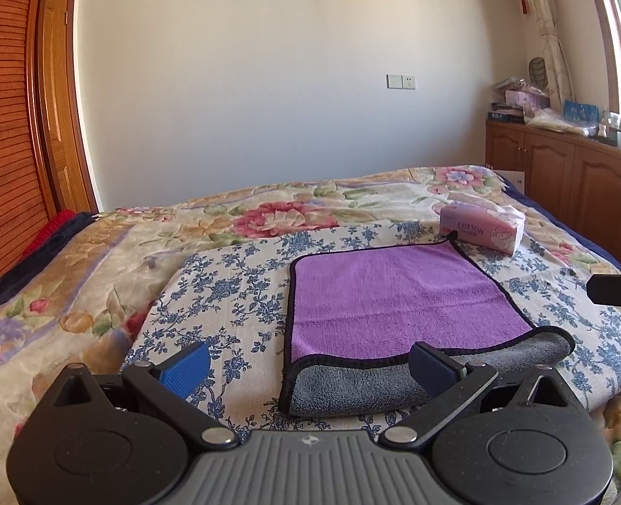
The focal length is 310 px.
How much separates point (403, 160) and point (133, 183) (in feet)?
5.45

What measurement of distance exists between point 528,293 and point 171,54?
1.92m

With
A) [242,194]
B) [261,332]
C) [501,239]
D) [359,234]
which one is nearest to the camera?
[261,332]

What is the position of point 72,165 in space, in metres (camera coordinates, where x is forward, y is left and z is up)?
(1.382, 1.403, 0.542)

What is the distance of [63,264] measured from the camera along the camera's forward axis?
551mm

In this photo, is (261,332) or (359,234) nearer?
(261,332)

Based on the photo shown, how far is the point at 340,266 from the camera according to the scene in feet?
1.58

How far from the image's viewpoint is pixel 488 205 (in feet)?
1.56

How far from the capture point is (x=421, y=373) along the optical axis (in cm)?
11.9

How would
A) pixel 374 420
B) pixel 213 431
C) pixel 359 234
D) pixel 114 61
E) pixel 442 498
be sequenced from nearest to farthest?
1. pixel 442 498
2. pixel 213 431
3. pixel 374 420
4. pixel 359 234
5. pixel 114 61

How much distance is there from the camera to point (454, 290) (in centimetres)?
37.7

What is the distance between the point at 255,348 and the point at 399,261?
269 mm

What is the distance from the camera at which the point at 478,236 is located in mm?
503

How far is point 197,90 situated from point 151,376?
5.915 ft

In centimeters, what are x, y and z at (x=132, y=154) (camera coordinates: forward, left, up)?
(159.5, 107.9, 61.0)

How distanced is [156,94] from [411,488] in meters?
1.95

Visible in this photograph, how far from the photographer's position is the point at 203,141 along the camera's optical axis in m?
1.62

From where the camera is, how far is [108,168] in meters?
1.61

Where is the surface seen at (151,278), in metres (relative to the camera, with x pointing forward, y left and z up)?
(0.552, 0.313, -0.046)

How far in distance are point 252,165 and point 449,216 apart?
1.38 meters

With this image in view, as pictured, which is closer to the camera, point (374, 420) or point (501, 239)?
point (374, 420)

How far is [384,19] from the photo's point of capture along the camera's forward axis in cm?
138.3
